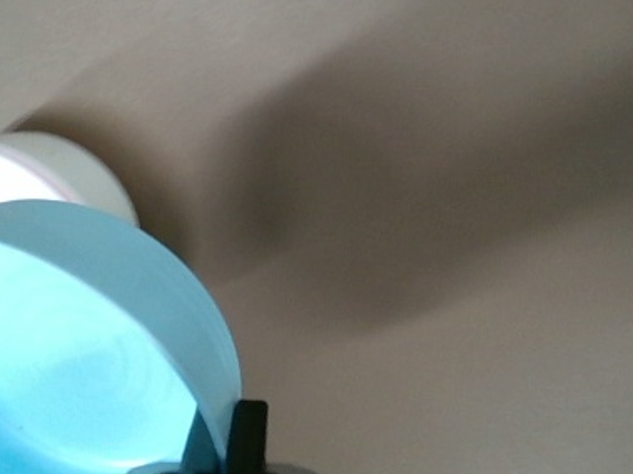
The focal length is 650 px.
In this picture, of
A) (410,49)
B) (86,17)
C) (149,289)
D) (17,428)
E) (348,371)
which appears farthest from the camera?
(348,371)

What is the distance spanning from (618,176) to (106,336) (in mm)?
198

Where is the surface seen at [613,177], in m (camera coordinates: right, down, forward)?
(0.115, -0.023, 0.255)

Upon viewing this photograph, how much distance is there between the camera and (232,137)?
0.283 metres

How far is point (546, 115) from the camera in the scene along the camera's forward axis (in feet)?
0.819

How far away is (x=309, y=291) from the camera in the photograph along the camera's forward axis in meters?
0.310

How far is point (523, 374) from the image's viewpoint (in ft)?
1.000

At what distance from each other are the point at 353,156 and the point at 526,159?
69 millimetres

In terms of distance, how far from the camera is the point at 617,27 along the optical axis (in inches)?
9.07

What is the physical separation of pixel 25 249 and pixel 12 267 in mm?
56

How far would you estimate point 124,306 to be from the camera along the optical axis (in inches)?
4.98

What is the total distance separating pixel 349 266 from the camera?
0.299 metres

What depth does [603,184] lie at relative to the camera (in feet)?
0.844

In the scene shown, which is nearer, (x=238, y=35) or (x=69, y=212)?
(x=69, y=212)

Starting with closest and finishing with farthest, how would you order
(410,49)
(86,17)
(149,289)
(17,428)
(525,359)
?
1. (149,289)
2. (17,428)
3. (410,49)
4. (86,17)
5. (525,359)

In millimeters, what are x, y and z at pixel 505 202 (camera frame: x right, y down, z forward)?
(77, -14, 269)

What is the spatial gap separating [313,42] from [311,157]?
4.9 centimetres

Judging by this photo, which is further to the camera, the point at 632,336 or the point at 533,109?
the point at 632,336

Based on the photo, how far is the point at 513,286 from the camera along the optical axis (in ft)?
0.937

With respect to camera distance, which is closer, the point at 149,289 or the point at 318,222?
the point at 149,289

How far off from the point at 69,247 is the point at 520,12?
0.183 meters

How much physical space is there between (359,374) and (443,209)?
99 millimetres

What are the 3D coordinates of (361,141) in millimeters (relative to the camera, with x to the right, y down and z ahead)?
(19, -40, 271)
